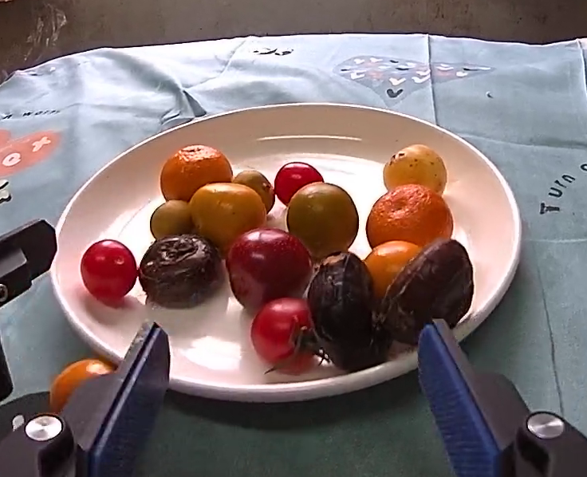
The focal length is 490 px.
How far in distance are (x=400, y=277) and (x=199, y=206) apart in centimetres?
13.3

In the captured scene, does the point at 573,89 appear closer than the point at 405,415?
No

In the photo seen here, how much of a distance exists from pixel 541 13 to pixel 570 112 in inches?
28.69

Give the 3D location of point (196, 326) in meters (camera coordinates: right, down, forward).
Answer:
(-0.047, 0.043, 0.233)

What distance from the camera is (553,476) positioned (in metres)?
0.063

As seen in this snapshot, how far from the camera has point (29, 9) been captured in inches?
42.71

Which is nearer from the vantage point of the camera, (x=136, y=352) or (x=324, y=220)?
(x=136, y=352)

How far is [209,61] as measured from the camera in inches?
22.68

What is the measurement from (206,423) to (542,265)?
180 millimetres

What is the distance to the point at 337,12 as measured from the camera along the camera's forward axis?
1007mm

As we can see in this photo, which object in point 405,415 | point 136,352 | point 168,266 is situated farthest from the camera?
point 168,266

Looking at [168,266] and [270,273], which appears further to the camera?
[168,266]

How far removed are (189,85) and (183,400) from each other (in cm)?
37.6

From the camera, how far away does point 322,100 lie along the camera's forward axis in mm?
408

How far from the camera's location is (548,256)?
0.235m

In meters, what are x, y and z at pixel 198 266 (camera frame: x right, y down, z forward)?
(-0.046, 0.014, 0.238)

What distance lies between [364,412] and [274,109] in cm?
24.7

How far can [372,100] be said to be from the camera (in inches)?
16.02

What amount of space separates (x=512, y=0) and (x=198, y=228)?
3.182 ft

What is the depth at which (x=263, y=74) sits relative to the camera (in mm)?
495

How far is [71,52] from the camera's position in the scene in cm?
111.9

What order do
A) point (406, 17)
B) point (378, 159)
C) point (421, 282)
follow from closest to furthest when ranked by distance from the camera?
1. point (421, 282)
2. point (378, 159)
3. point (406, 17)

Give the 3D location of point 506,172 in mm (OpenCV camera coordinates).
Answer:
(141, -42, 300)
